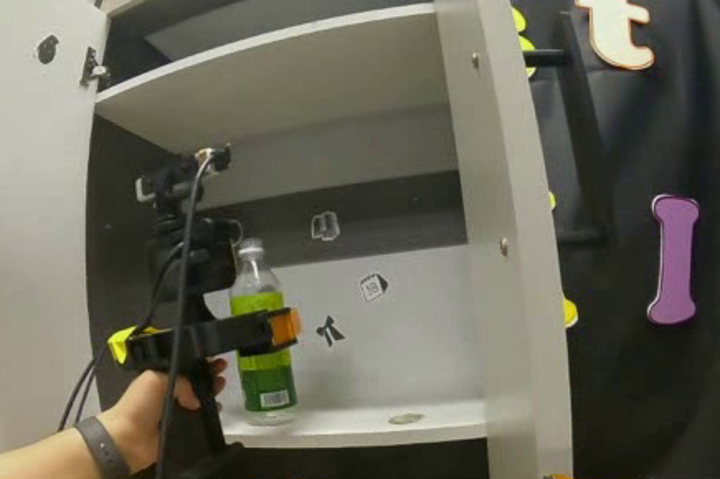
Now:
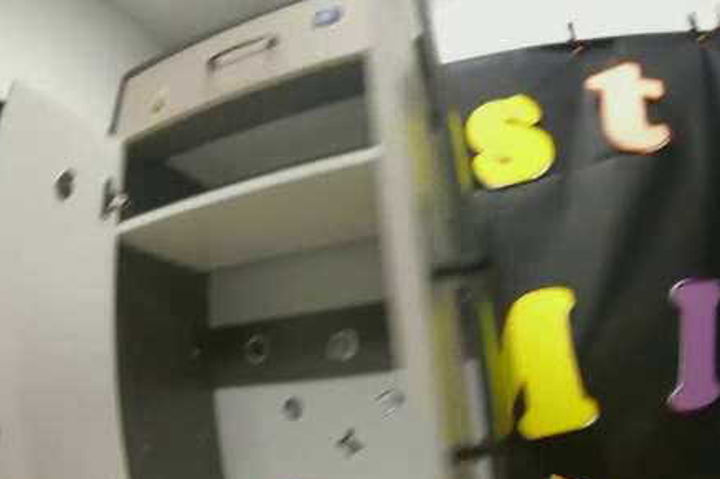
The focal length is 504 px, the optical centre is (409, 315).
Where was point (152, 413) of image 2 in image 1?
[117, 301]
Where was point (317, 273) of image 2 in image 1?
[297, 152]
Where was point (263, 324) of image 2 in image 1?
[238, 205]
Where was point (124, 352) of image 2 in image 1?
[92, 232]
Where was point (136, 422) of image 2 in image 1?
[100, 309]
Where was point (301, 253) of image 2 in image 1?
[284, 133]
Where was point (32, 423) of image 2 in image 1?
out of view
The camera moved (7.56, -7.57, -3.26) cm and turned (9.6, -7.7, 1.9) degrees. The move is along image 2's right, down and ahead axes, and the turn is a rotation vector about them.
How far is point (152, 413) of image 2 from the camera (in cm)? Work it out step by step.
In image 1: (117, 301)
Lens distortion: too large to triangulate
Depth by eye ≈ 68.1 cm
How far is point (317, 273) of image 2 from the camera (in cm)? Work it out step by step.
In image 1: (297, 152)
Lens distortion: too large to triangulate
Depth by eye ≈ 79.8 cm
